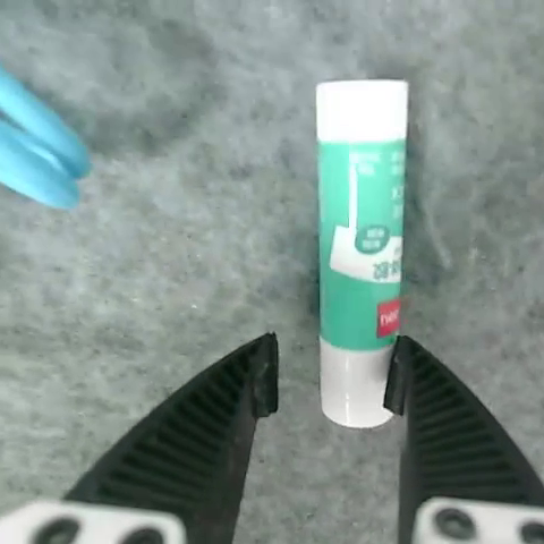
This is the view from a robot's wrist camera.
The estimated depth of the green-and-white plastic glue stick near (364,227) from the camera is 0.119 meters.
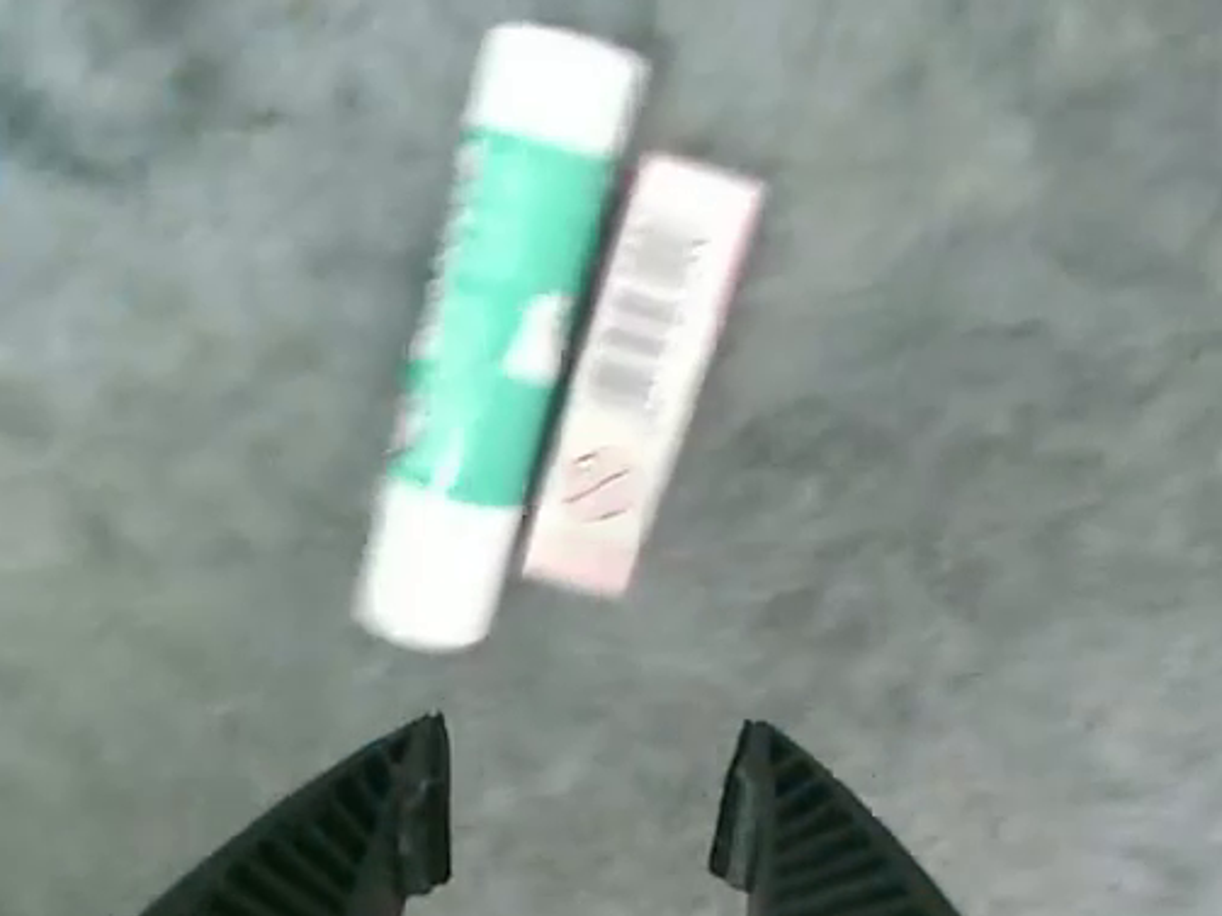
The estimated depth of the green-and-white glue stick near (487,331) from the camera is 0.152 meters.
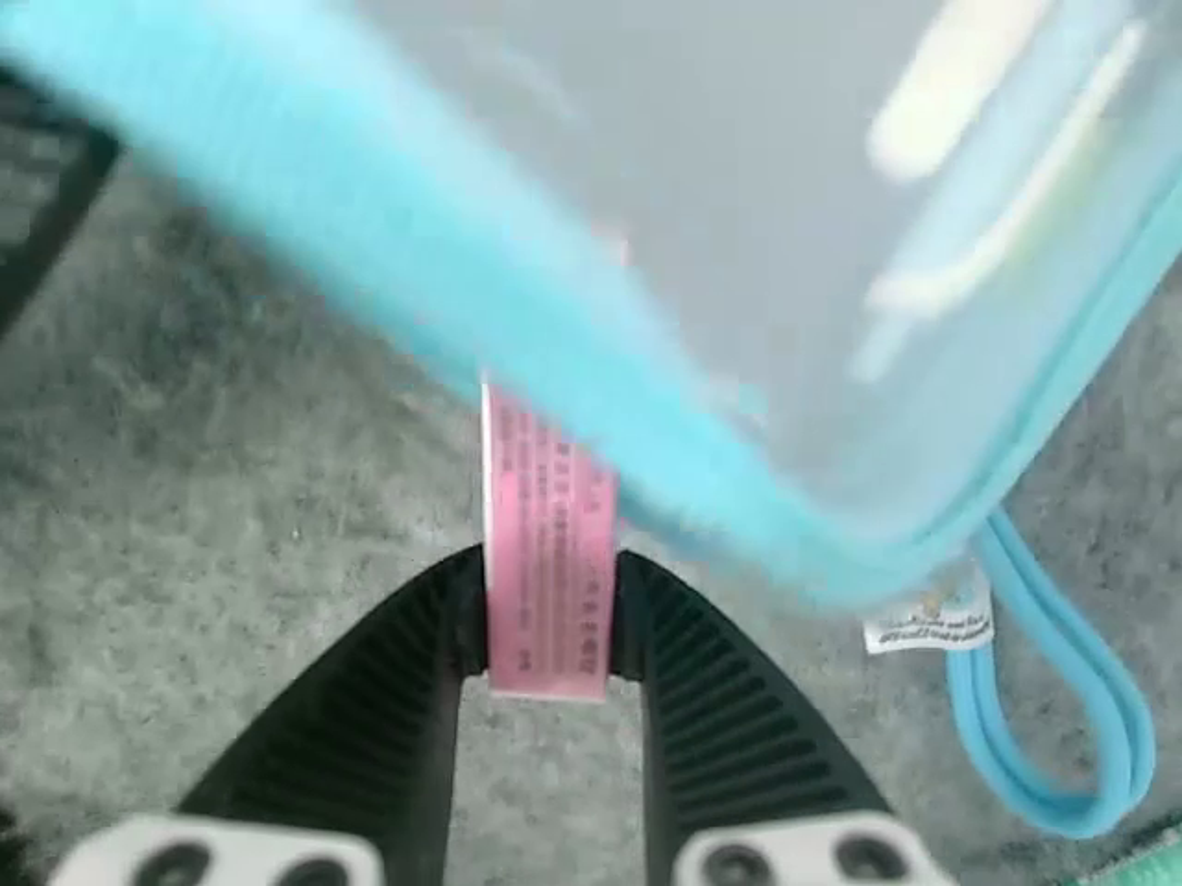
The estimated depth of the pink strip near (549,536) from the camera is 0.117 meters.
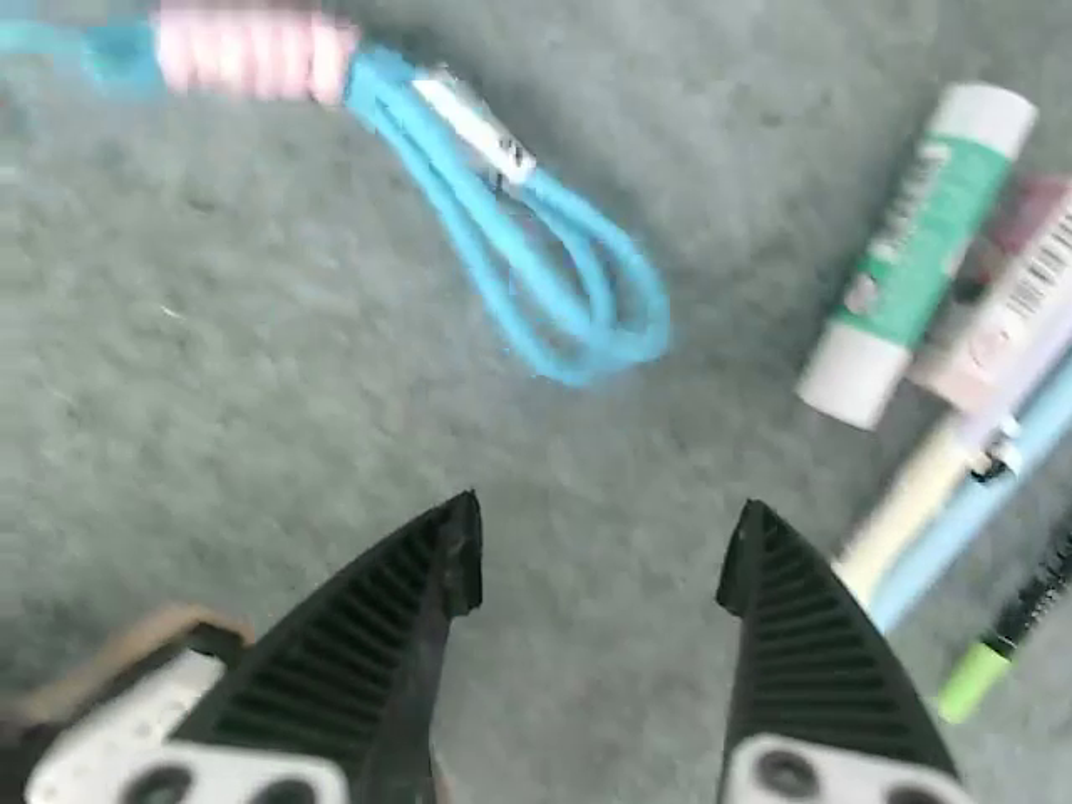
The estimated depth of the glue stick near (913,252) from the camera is 0.180 meters.
